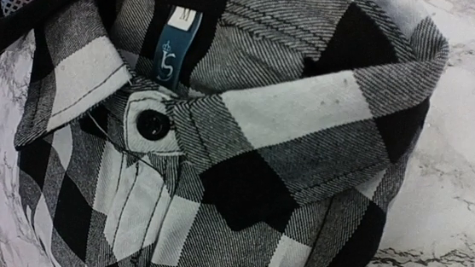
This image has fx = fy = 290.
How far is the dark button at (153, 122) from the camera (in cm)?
10.6
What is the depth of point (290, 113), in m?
0.082
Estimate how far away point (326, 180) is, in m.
0.096
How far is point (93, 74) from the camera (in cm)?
10.4
